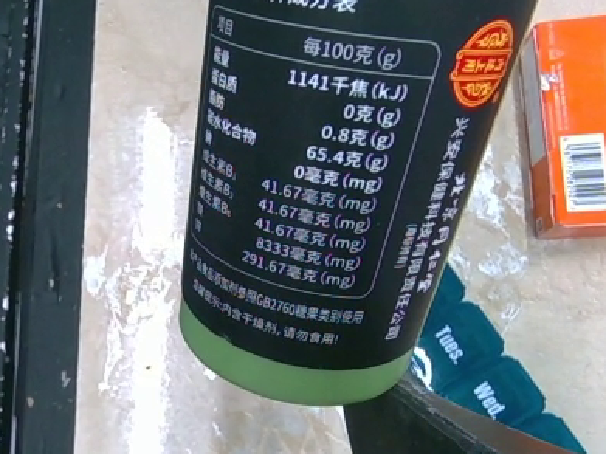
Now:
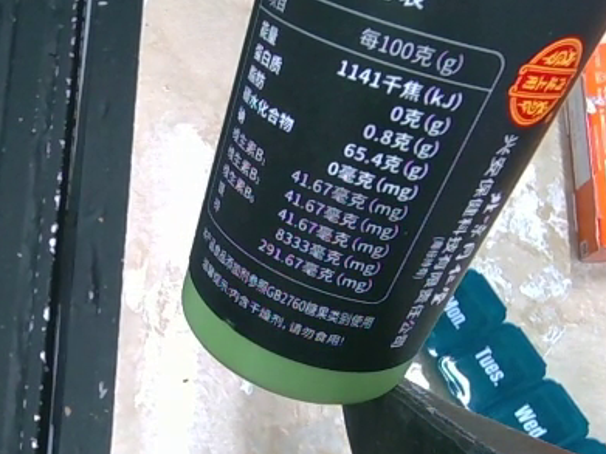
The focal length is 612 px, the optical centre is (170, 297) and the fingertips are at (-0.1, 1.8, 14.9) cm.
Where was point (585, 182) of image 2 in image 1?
[540, 159]
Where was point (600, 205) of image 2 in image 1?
[555, 182]
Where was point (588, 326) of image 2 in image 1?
[544, 302]
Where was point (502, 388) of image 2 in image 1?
[462, 365]
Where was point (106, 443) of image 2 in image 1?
[70, 433]
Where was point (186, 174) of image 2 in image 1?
[146, 157]
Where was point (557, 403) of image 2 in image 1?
[514, 379]
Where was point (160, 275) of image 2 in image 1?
[120, 260]
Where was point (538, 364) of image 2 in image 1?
[496, 341]
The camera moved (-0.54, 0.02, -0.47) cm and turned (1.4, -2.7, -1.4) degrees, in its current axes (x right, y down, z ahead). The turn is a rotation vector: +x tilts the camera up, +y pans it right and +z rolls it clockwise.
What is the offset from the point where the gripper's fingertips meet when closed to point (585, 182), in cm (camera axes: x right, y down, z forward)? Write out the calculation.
Match in image 1: (540, 159)
Lens distortion: small
Corrected for the turn = (540, 159) rotated by (-1.4, 2.7, 1.4) degrees = (582, 180)
Disparity in x = 582 - 585 = -3 px, too small to triangulate
Depth by eye ~ 27.9 cm
Right of the camera ~ 19.2 cm
Down from the camera ~ -5.4 cm
Offset = (right, down, depth) - fingertips = (19.2, -5.4, 27.9) - (-0.1, 1.8, 14.9) = (19.3, -7.2, 13.0) cm
Between the fingers? no
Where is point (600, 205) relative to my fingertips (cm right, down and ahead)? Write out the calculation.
Match in image 1: (555, 182)
Lens distortion: small
Corrected for the turn = (555, 182) rotated by (-1.4, 2.7, 1.4) degrees = (597, 204)
Disparity in x = 597 - 600 = -3 px, too small to triangulate
Depth by eye ~ 26.8 cm
Right of the camera ~ 19.1 cm
Down from the camera ~ -4.1 cm
Offset = (right, down, depth) - fingertips = (19.1, -4.1, 26.8) - (-0.1, 1.8, 14.9) = (19.2, -5.9, 11.9) cm
Between the fingers? no
